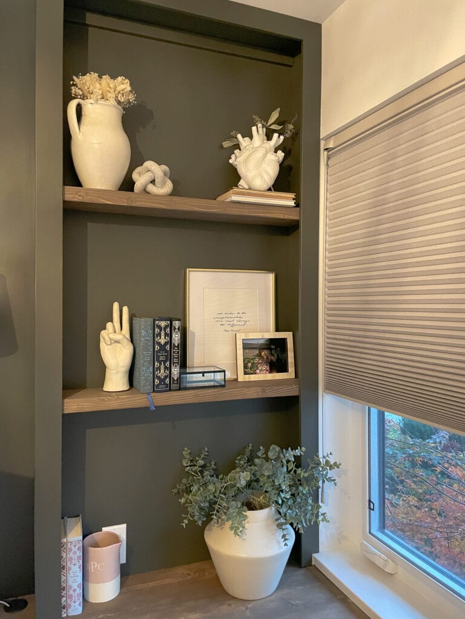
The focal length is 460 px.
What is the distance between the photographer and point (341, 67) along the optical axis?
1.59 meters

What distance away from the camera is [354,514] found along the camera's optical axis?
169 centimetres

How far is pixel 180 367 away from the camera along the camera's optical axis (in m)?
1.64

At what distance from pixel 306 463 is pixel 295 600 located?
0.43 metres

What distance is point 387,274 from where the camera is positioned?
1373mm

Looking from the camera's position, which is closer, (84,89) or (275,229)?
(84,89)

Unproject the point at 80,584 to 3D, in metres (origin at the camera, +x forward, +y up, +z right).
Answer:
(1.41, -0.85, -0.46)

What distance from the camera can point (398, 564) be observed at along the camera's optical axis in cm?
148

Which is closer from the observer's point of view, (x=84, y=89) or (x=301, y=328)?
(x=84, y=89)

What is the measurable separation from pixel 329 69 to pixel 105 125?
0.83 metres

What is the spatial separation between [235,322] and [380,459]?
27.8 inches

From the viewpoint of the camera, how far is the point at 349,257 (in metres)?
1.55

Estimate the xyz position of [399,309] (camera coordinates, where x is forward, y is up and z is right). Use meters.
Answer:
(1.32, 0.00, 0.48)

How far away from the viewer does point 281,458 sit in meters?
1.55

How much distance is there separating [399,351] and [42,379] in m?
1.04

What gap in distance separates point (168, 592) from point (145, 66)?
1789 mm

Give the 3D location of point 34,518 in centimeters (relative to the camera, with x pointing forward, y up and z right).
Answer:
(141, -64, -61)

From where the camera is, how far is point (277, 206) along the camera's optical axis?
163 centimetres

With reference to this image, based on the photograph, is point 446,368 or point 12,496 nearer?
point 446,368

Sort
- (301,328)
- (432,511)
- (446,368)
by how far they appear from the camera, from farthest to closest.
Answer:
(301,328) → (432,511) → (446,368)

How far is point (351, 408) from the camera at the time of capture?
5.54ft

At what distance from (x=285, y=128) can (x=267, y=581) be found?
5.25 ft

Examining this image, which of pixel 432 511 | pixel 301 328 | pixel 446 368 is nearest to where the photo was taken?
pixel 446 368
